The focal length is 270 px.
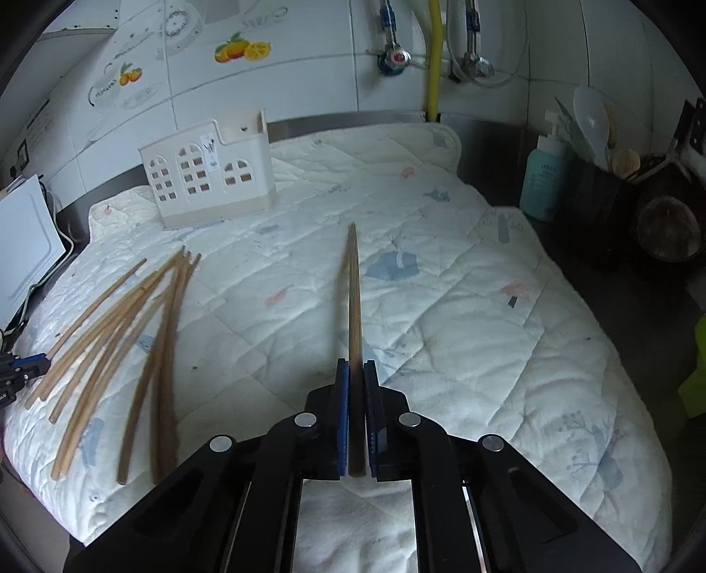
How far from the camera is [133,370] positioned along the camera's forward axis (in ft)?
0.50

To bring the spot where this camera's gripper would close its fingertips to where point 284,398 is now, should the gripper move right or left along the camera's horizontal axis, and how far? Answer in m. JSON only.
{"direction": "left", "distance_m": 0.038}

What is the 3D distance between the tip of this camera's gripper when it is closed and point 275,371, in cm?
5.1

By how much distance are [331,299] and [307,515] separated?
141mm

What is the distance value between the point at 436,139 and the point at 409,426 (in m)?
0.43

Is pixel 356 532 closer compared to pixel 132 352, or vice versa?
pixel 356 532

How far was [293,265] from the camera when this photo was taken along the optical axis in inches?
9.14

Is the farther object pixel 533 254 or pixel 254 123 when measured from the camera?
pixel 254 123

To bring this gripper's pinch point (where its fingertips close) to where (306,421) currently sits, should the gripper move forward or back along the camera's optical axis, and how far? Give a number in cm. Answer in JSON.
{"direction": "back", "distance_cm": 5.4}

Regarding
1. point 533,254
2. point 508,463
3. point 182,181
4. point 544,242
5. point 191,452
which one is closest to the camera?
point 508,463

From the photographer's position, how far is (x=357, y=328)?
15.2 centimetres

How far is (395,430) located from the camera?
0.08 metres

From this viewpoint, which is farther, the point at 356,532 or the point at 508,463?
the point at 356,532

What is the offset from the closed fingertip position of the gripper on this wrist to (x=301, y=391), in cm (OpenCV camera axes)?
(-2.9, 1.3, 1.1)

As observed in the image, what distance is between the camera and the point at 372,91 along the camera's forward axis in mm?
347

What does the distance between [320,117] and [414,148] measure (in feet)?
0.53

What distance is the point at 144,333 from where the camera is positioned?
180 millimetres

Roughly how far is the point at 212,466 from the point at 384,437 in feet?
0.16

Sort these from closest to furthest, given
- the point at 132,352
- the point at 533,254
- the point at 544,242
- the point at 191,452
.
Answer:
the point at 191,452
the point at 132,352
the point at 533,254
the point at 544,242

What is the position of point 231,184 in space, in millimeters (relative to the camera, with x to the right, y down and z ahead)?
(-158, -152, 308)

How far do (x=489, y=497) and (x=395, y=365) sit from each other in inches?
4.02

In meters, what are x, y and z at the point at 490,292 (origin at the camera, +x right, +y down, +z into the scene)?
(0.105, -0.005, 0.186)

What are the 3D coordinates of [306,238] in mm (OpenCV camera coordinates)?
(-46, -62, 268)

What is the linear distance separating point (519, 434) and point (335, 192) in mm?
361

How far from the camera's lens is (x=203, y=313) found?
193 mm

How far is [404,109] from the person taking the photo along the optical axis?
0.37m

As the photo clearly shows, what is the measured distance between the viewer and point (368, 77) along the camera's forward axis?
13.01 inches
